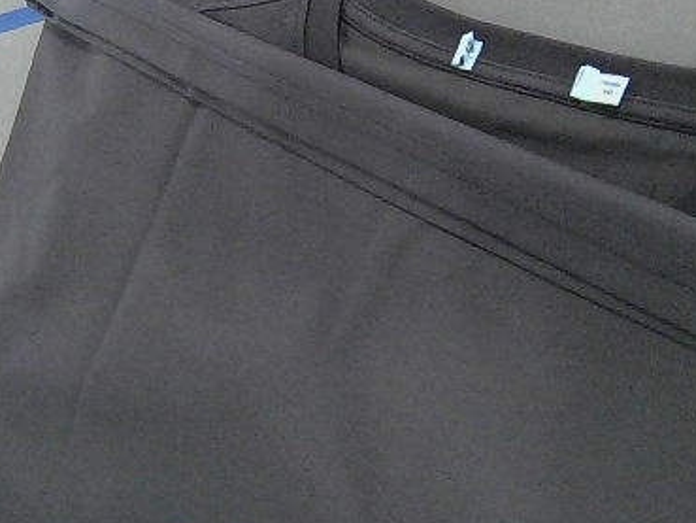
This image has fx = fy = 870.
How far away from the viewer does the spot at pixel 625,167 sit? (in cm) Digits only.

33.9

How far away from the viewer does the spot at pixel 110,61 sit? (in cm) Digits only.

41.8

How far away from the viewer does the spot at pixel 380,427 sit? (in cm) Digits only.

36.6

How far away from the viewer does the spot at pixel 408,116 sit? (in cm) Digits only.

36.6

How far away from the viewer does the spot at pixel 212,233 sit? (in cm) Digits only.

39.5

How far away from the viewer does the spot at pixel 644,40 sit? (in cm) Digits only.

33.8

